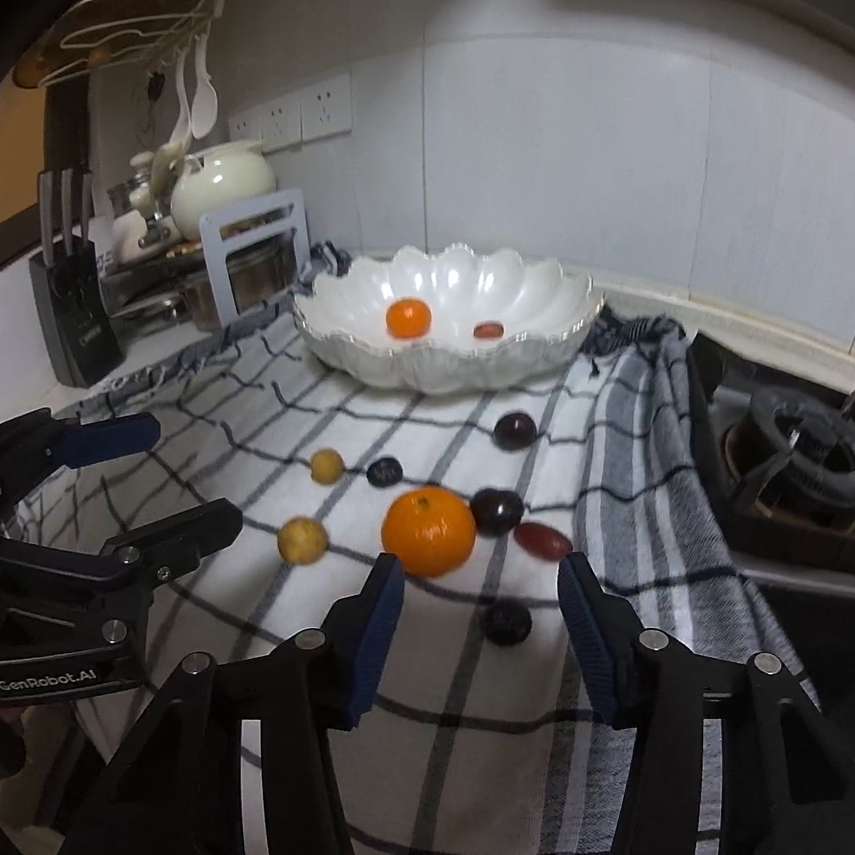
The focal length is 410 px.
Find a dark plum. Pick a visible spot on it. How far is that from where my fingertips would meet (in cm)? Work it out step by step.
Where the fingertips would meet: at (484, 564), depth: about 12.9 cm
Dark plum: at (497, 510), depth: about 20.7 cm
Forward = object depth - fingertip depth = 20.7 - 12.9 = 7.8 cm
Right of the fingertips: about 0.7 cm
Down from the fingertips: about -0.7 cm
Straight-line distance = sqrt(forward^2 + right^2 + down^2) = sqrt(7.8^2 + 0.7^2 + (-0.7)^2) = 7.9 cm
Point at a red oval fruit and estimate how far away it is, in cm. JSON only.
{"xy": [543, 540], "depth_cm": 20.1}
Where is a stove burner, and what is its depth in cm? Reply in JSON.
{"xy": [798, 454], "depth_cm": 19.5}
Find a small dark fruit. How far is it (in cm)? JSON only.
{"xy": [507, 621], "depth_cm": 16.7}
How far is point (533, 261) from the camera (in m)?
0.46
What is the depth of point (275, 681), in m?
0.06
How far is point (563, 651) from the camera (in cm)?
15.8
